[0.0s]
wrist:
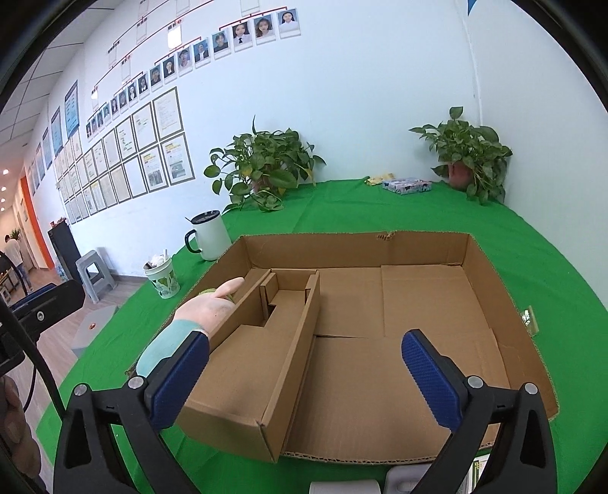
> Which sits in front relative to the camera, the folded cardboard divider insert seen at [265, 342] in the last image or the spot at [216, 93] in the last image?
the folded cardboard divider insert seen at [265, 342] in the last image
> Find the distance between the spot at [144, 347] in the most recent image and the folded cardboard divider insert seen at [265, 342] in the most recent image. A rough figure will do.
24 cm
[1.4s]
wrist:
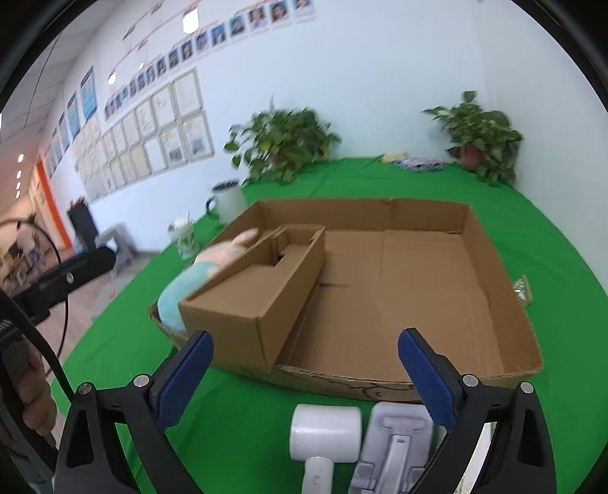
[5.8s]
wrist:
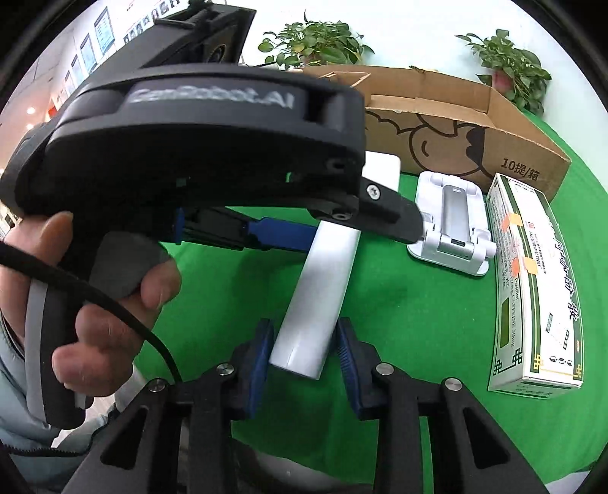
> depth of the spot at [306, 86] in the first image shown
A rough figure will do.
82 cm
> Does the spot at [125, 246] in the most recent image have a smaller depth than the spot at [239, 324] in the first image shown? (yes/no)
yes
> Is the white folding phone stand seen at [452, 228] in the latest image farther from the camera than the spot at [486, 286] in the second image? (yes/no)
no
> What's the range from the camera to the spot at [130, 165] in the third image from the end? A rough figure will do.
123 cm
